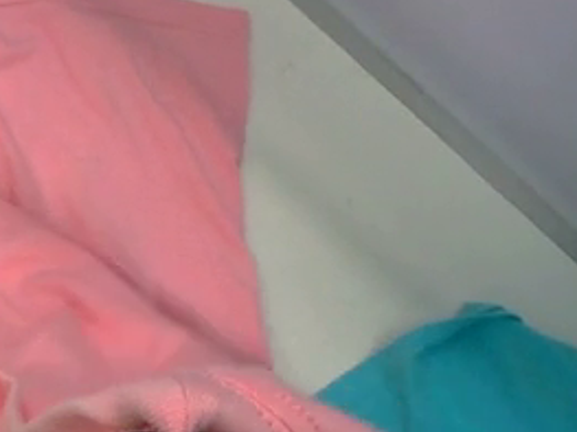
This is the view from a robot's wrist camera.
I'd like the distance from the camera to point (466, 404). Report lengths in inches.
22.1 inches

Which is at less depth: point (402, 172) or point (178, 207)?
Point (178, 207)

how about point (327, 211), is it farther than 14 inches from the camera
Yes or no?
Yes

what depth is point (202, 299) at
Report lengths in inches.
20.4 inches

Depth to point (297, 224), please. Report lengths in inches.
22.5 inches

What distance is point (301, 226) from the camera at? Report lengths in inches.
22.5 inches

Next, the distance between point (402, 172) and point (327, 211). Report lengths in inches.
2.7 inches

